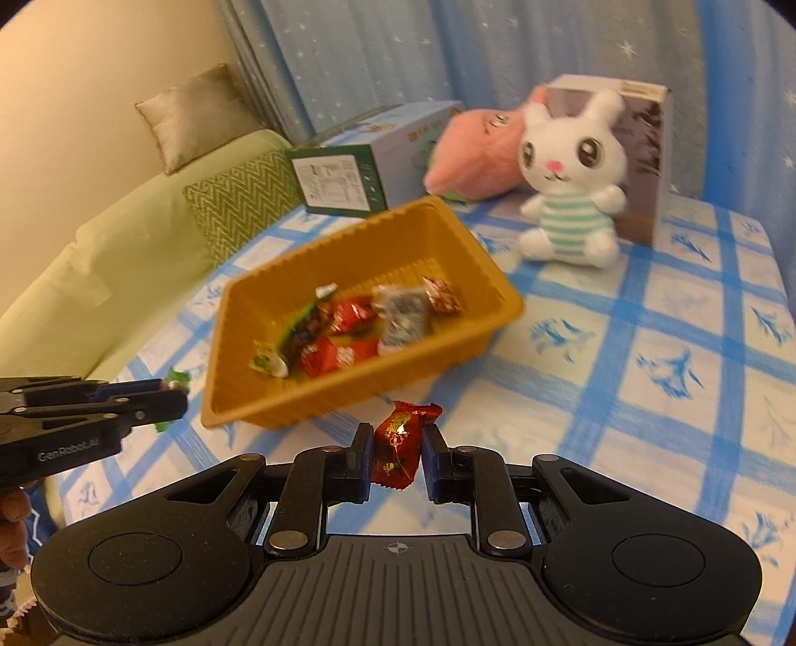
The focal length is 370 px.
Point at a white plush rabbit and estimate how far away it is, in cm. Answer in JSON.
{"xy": [573, 160], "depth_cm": 29.5}
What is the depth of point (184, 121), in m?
1.091
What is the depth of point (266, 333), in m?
0.426
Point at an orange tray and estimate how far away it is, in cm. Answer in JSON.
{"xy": [416, 241], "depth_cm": 41.7}
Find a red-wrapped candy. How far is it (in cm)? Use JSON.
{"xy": [399, 436], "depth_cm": 13.5}
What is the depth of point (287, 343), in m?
0.355
